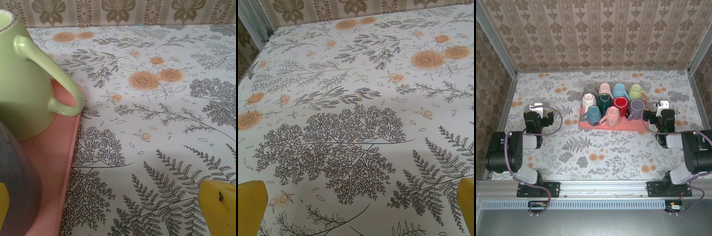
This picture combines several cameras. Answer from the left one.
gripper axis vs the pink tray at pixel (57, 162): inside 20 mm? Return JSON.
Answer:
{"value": false}
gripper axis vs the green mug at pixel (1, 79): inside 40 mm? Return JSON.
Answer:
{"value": false}
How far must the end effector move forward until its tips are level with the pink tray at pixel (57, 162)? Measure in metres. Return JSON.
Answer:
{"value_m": 0.08}
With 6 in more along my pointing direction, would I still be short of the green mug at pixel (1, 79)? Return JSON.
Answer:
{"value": false}
